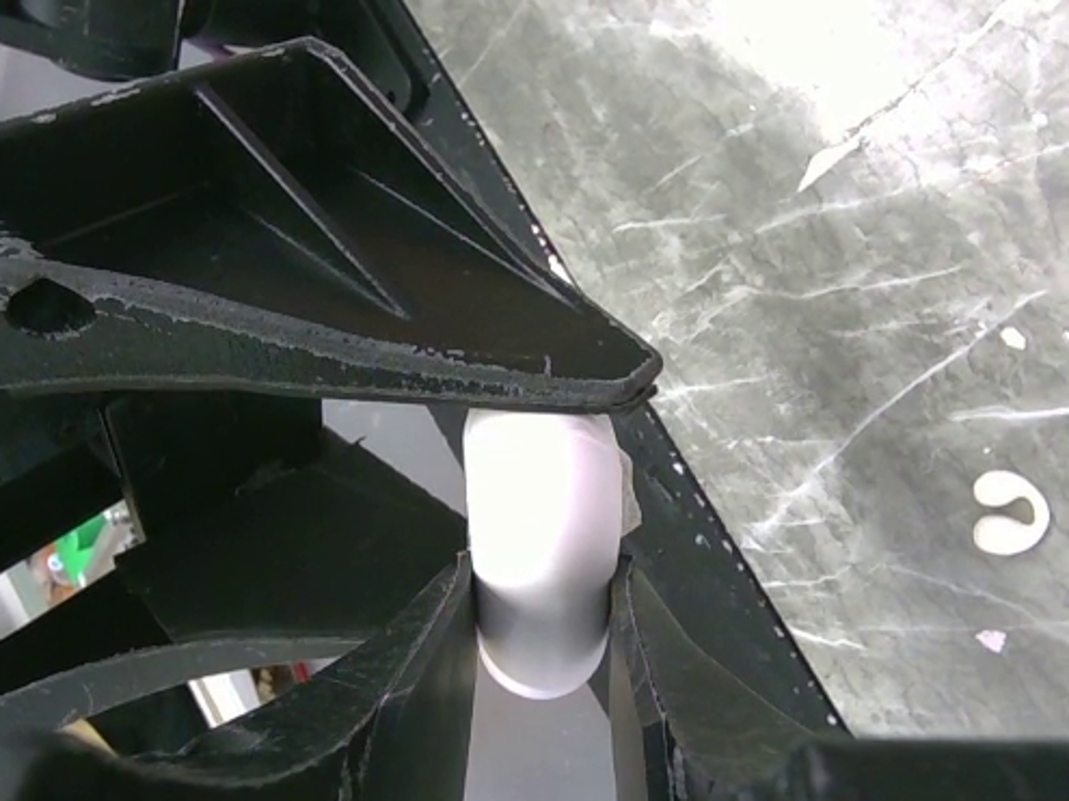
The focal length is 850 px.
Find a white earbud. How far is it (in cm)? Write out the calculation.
Position in the image: (1000, 536)
Endpoints: (1012, 473), (1012, 553)
Span in the image = 553 - 473 = 80 px
Real span ≈ 2.6 cm
Depth = focal length * real span / span in the image = 850 * 2.6 / 80 = 27.6 cm
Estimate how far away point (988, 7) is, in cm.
25.2
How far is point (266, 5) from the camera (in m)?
0.396
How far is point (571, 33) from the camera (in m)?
0.344
